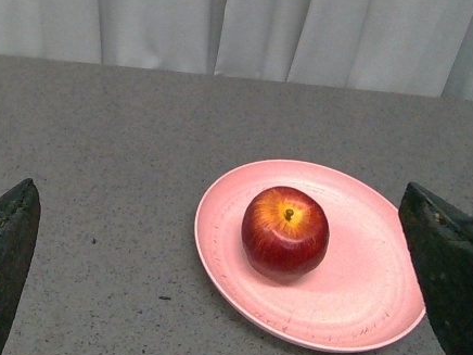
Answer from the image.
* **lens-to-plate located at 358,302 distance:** 39.3cm.
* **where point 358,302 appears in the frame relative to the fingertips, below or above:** Below.
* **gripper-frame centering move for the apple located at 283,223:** Right by 8.5cm, then down by 20.5cm.
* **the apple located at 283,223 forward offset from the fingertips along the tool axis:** 20.4cm.
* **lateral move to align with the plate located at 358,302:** Right by 15.7cm.
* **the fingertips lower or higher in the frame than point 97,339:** Higher.
